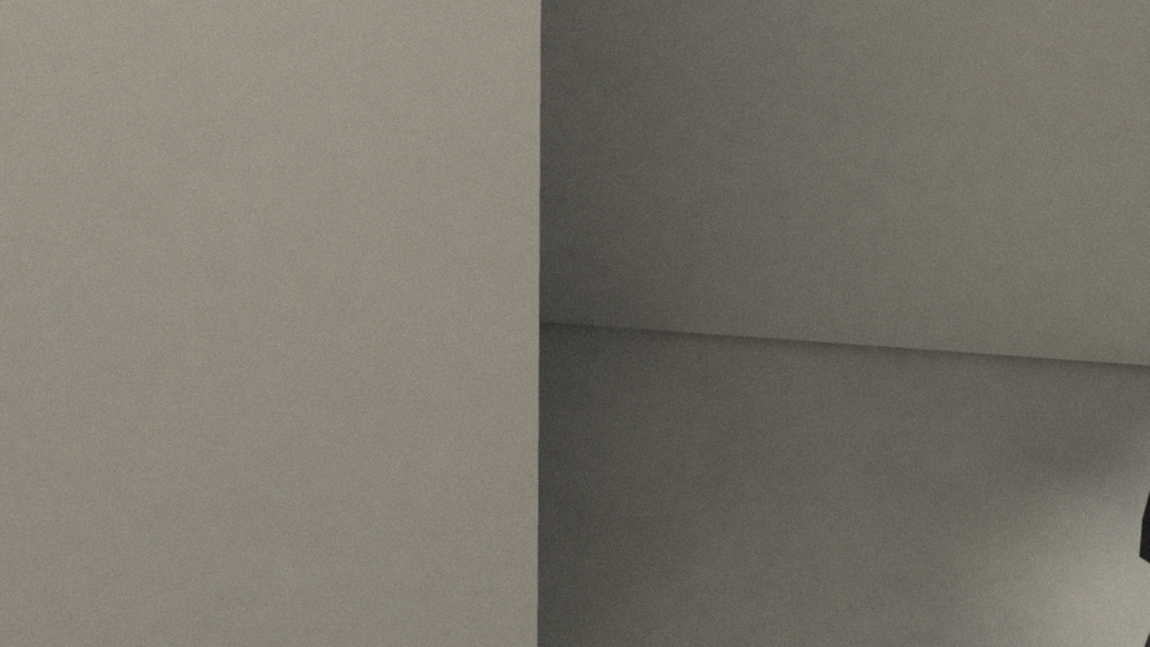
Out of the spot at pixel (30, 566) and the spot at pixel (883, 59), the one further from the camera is the spot at pixel (883, 59).
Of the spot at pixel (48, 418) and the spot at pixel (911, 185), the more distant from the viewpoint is the spot at pixel (911, 185).
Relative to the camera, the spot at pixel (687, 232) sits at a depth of 1.64 m.
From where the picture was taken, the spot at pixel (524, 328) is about 1.21 m away.
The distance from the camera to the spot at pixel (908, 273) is 1.65 m.
